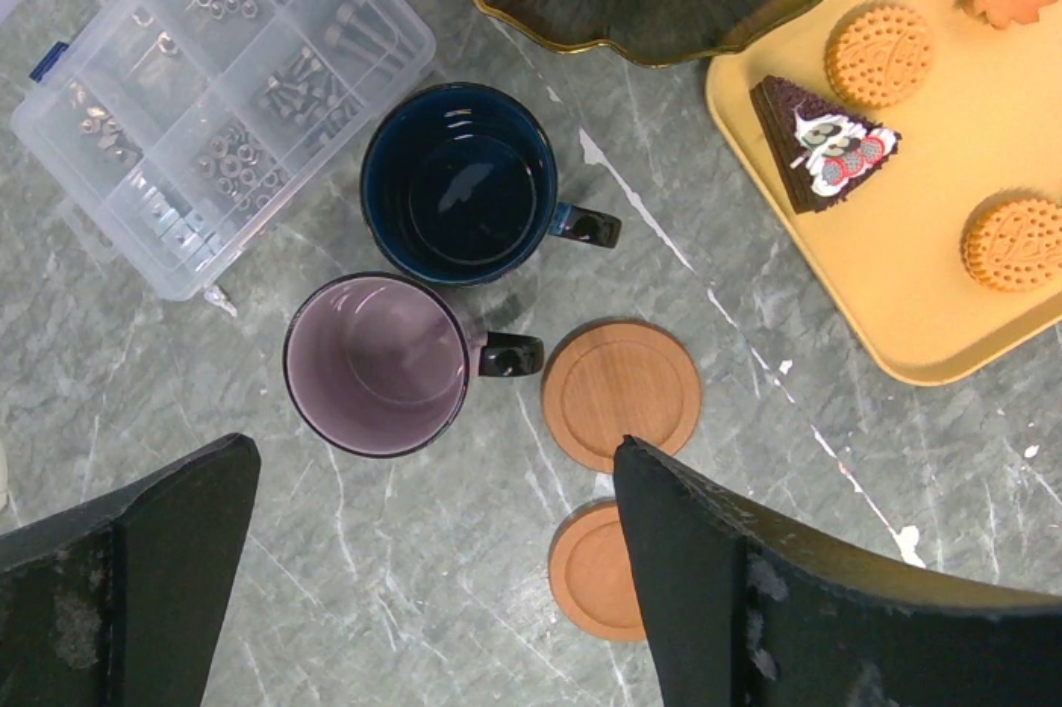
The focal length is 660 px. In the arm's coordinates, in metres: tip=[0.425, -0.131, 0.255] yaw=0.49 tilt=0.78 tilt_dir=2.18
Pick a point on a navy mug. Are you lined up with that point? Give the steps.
Navy mug: at (461, 208)
Going straight down, the gripper lands at: (486, 363)
Offset right in the image ≈ -0.020 m
Offset up in the image ≈ 0.081 m
Image right, in the arm's axes = (cos(yaw), sin(yaw)) = (cos(0.49), sin(0.49)) = (0.882, 0.471)
Image up, in the arm's axes = (-sin(yaw), cos(yaw)) = (-0.471, 0.882)
Move = offset right * image right + offset up * image up = -0.020 * (0.882, 0.471) + 0.081 * (-0.471, 0.882) = (-0.056, 0.062) m
Target = tip + move = (0.425, -0.131) + (-0.056, 0.062) = (0.369, -0.069) m
Distance to move = sqrt((-0.056)^2 + 0.062^2) = 0.084 m
Lined up (within 0.02 m)? 0.084 >= 0.02, so no
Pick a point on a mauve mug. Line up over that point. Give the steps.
Mauve mug: at (385, 351)
Going straight down, the gripper lands at: (486, 363)
Offset right in the image ≈ -0.064 m
Offset up in the image ≈ -0.002 m
Image right, in the arm's axes = (cos(yaw), sin(yaw)) = (cos(0.49), sin(0.49)) = (0.882, 0.471)
Image up, in the arm's axes = (-sin(yaw), cos(yaw)) = (-0.471, 0.882)
Move = offset right * image right + offset up * image up = -0.064 * (0.882, 0.471) + (-0.002) * (-0.471, 0.882) = (-0.056, -0.032) m
Target = tip + move = (0.425, -0.131) + (-0.056, -0.032) = (0.369, -0.163) m
Distance to move = sqrt((-0.056)^2 + (-0.032)^2) = 0.064 m
Lined up already (within 0.02 m)? 0.064 >= 0.02, so no
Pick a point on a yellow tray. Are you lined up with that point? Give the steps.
Yellow tray: at (996, 124)
Going straight down, the gripper lands at: (486, 363)
Offset right in the image ≈ 0.257 m
Offset up in the image ≈ 0.123 m
Image right, in the arm's axes = (cos(yaw), sin(yaw)) = (cos(0.49), sin(0.49)) = (0.882, 0.471)
Image up, in the arm's axes = (-sin(yaw), cos(yaw)) = (-0.471, 0.882)
Move = offset right * image right + offset up * image up = 0.257 * (0.882, 0.471) + 0.123 * (-0.471, 0.882) = (0.169, 0.230) m
Target = tip + move = (0.425, -0.131) + (0.169, 0.230) = (0.594, 0.099) m
Distance to move = sqrt(0.169^2 + 0.230^2) = 0.285 m
Lined up (within 0.02 m)? 0.285 >= 0.02, so no
